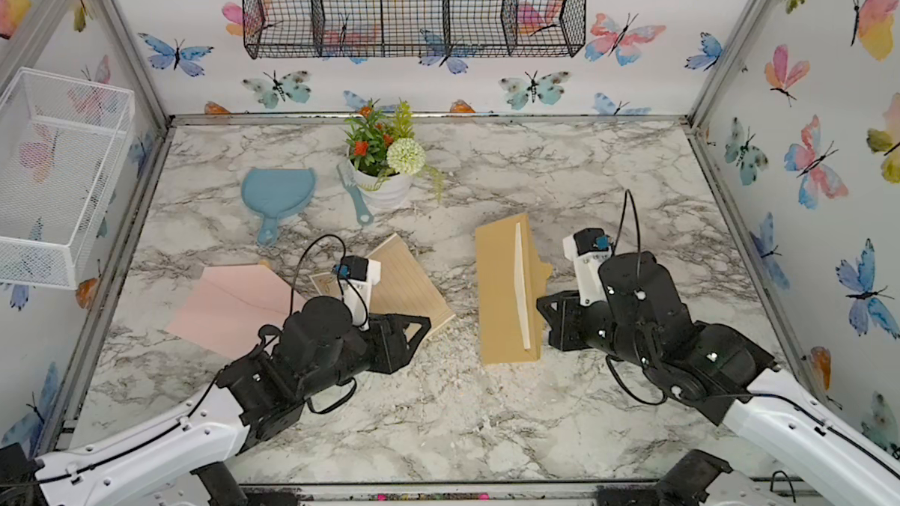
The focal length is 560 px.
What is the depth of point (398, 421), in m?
0.841
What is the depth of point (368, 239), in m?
1.043
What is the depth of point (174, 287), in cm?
98.1
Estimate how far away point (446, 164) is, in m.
1.167
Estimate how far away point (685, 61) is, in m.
1.165
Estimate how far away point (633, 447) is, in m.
0.819
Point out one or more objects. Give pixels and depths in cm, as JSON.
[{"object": "white pot with flowers", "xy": [383, 154], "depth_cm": 96.9}]
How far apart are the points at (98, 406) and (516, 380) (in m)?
0.640
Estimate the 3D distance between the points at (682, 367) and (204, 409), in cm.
46.4
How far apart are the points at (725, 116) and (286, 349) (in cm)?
103.9
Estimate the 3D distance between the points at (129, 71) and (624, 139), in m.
1.034
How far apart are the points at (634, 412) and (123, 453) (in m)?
0.706
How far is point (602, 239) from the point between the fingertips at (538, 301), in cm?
14.4
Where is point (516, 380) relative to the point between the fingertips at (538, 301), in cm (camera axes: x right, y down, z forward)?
-1.2, 14.5, 9.7
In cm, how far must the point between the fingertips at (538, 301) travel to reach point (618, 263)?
19.5
